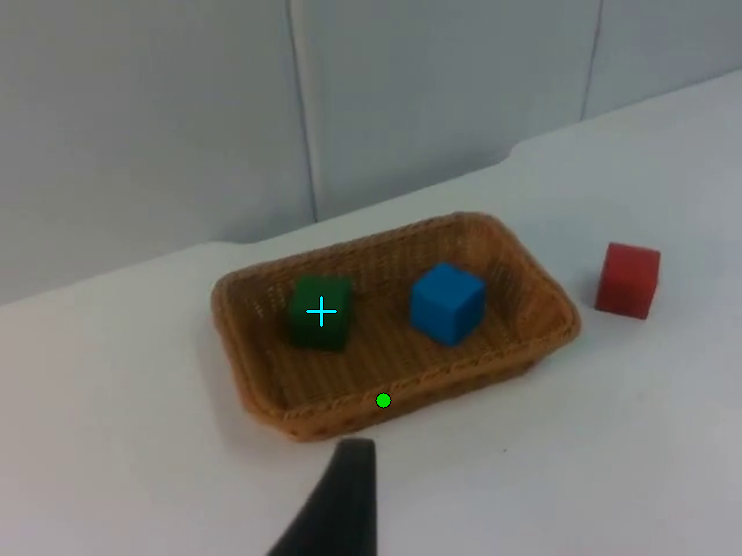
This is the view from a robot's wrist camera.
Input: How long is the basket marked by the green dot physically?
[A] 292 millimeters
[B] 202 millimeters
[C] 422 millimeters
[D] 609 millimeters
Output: A
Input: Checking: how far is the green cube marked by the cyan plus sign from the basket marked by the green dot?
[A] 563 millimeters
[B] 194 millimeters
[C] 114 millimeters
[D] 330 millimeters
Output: C
